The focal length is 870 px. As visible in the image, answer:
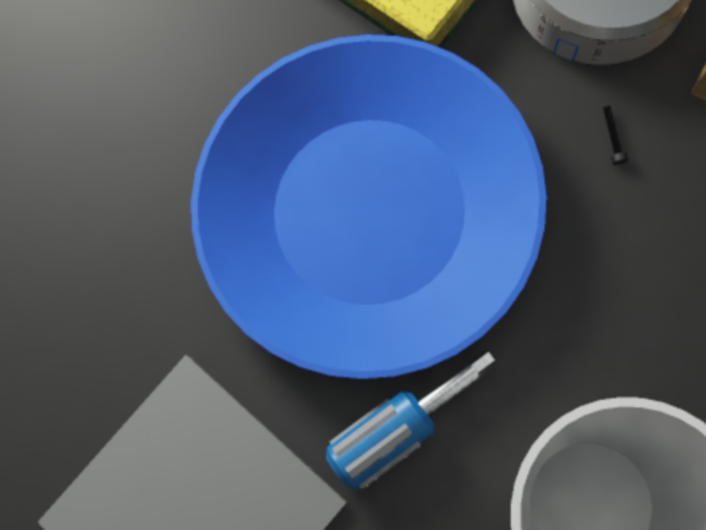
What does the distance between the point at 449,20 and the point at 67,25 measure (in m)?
0.20

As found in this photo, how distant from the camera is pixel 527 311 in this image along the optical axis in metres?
0.41

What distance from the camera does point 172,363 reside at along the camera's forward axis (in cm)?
41.6

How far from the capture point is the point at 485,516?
38.8 centimetres

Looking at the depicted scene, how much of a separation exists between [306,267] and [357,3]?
134mm

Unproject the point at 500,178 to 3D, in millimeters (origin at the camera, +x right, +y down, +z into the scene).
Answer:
(68, -40, 405)

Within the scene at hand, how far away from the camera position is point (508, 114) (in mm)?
401

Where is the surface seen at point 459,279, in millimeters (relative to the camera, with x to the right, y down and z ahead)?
(49, 7, 402)

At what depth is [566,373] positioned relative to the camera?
397 millimetres

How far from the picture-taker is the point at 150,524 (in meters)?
0.40

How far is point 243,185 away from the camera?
418 mm

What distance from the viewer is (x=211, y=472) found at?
0.40m

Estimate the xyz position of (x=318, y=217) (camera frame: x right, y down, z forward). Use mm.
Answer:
(-17, -23, 419)

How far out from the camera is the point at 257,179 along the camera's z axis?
0.42 meters
